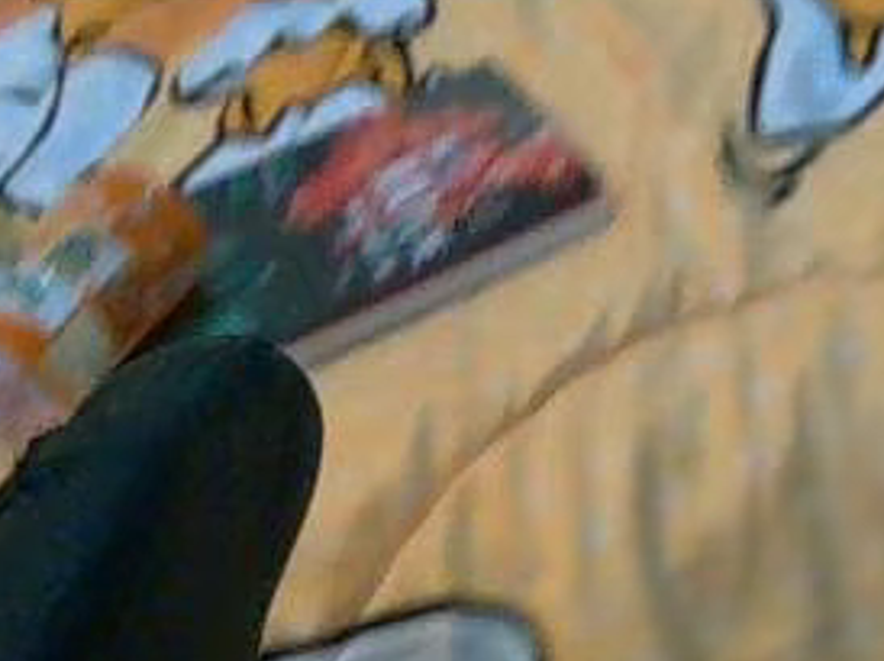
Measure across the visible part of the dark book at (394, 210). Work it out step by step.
True size: about 16.4 cm
Edge pixels: (180, 318), (556, 130)
Apparent size = sqrt((556 - 180)^2 + (318 - 130)^2) = 420 px
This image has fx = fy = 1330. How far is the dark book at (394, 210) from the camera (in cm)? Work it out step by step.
Distance from the camera = focal length * true size / apparent size = 1330 * 16.4 / 420 = 51.9 cm
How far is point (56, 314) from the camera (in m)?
0.454
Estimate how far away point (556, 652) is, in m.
0.414
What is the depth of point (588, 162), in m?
0.517
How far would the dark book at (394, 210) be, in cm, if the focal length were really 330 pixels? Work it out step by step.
Distance from the camera = focal length * true size / apparent size = 330 * 16.4 / 420 = 12.9 cm
